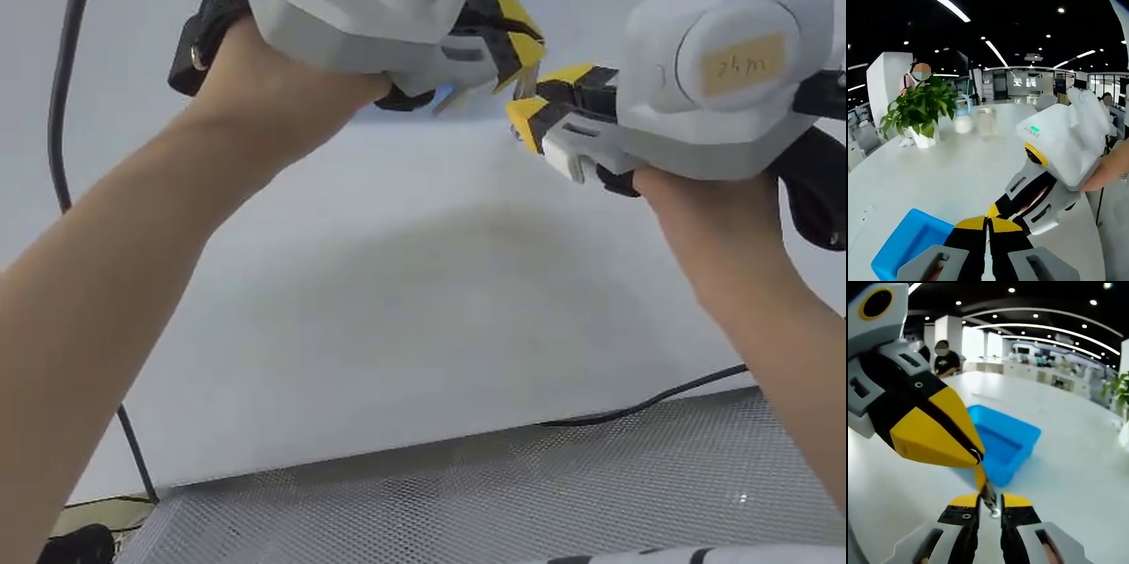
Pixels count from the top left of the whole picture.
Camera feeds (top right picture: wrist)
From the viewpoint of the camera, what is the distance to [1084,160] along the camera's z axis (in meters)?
0.078

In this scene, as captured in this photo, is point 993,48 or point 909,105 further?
point 993,48

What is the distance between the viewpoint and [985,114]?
50.9cm

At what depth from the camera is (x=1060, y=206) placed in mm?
102

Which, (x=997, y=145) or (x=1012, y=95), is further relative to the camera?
(x=1012, y=95)

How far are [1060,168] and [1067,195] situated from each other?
4.8 centimetres

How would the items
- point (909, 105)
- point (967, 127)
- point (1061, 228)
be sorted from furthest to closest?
point (967, 127), point (909, 105), point (1061, 228)

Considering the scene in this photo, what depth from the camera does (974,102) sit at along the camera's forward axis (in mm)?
2006

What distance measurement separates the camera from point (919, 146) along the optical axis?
591 mm

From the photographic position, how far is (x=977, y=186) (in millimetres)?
316

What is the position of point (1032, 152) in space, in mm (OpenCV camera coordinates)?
(36, 9, 100)

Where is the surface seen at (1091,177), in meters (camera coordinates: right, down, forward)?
(0.107, 0.035, 0.097)

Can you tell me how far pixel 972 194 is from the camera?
293mm

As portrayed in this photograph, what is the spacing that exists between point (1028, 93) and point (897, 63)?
5.175 m

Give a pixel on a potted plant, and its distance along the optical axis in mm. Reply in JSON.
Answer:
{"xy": [922, 102], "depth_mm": 429}

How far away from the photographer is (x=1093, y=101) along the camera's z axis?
6.7 cm

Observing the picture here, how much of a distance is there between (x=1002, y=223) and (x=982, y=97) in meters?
5.877

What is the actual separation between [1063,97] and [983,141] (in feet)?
14.972
